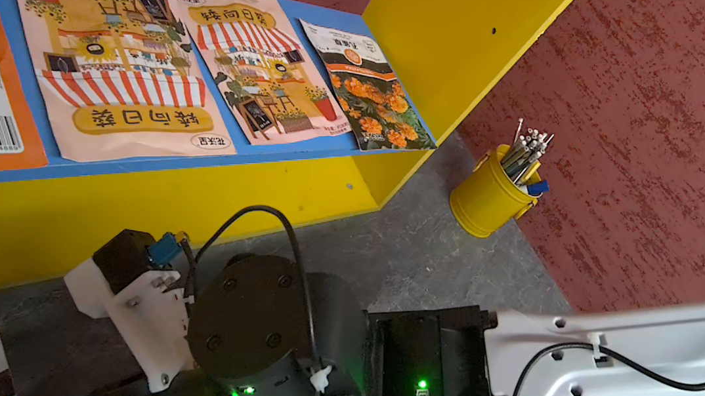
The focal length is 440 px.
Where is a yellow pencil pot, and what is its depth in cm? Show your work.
Position in the image: (488, 202)
Opposite edges: (474, 170), (506, 221)
Size in pixels = sqrt((506 - 474)**2 + (221 - 170)**2) = 60 px
Real size ~ 8.9 cm
Depth = focal length * real size / size in pixels = 440 * 8.9 / 60 = 65.3 cm
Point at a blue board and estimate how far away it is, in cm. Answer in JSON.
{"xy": [330, 147], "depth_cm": 41.2}
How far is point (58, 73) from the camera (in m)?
0.295
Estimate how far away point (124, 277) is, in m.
0.267
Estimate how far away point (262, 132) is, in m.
0.371
